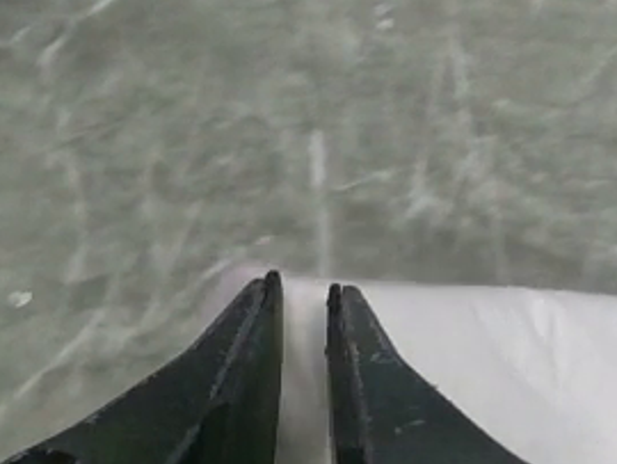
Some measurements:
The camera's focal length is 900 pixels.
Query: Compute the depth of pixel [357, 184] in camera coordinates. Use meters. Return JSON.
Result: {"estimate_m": 0.478}
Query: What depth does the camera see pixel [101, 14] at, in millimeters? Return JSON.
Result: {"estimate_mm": 445}
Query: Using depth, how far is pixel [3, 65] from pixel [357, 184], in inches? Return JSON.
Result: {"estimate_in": 7.3}
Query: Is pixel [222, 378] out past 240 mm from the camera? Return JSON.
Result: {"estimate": false}
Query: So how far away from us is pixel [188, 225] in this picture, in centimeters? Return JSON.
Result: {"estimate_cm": 43.7}
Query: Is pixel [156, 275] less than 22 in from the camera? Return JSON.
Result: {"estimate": true}
